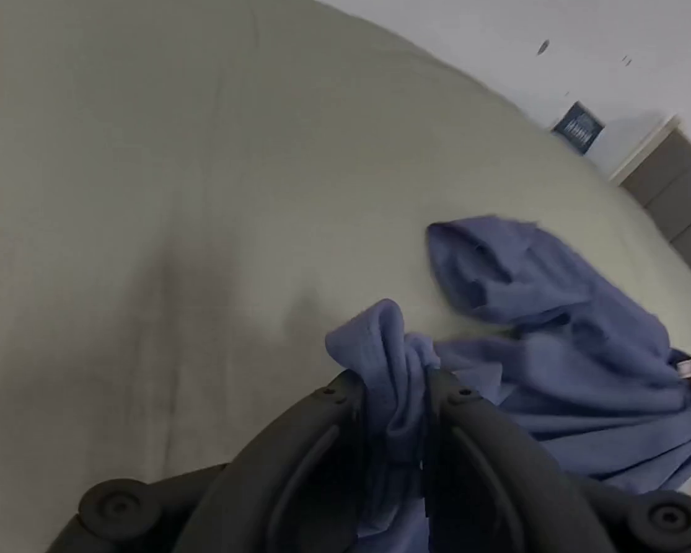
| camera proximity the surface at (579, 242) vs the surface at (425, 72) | The surface at (579, 242) |
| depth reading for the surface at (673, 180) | 749 mm |
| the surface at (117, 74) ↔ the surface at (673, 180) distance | 1341 mm |
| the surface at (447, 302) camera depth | 227 mm |
